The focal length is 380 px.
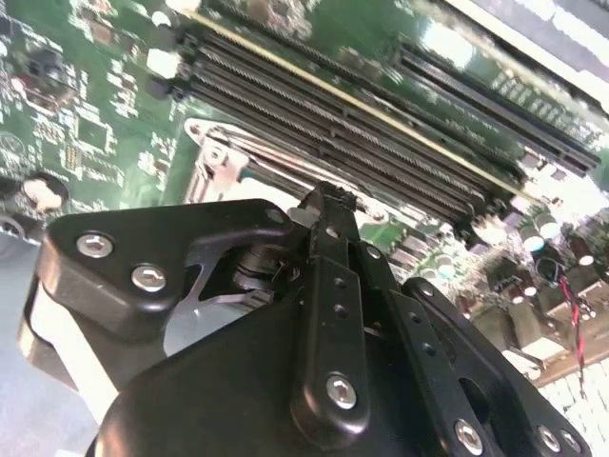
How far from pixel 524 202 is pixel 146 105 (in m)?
0.16

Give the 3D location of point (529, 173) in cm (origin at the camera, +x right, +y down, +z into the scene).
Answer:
(9.5, -2.2, 15.7)

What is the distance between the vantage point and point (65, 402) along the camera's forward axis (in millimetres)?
182

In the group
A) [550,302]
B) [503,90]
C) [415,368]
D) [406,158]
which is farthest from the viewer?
[550,302]

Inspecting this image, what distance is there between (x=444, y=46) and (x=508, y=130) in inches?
1.54

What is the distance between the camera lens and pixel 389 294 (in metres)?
0.10

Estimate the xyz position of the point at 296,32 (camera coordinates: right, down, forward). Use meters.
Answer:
(-0.002, -0.070, 0.136)

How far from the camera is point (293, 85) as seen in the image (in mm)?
147

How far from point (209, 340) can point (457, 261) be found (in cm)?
16.0

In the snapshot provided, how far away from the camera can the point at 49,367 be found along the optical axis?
0.08m

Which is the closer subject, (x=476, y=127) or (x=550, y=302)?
(x=476, y=127)

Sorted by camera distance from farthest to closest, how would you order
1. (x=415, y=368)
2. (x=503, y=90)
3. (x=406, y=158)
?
(x=406, y=158)
(x=503, y=90)
(x=415, y=368)

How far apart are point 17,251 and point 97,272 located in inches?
7.97

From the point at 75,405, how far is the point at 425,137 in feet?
0.67

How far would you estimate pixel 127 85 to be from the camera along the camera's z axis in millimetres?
159

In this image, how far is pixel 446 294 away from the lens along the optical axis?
8.38 inches

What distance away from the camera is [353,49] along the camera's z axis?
137 mm

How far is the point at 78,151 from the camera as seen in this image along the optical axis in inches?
7.33

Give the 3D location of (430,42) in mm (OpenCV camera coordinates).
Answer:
(45, -65, 132)

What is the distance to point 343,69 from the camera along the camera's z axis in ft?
0.46

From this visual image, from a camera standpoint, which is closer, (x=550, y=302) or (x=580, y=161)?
(x=580, y=161)

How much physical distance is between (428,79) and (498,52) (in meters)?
0.03

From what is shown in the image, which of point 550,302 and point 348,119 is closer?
point 348,119
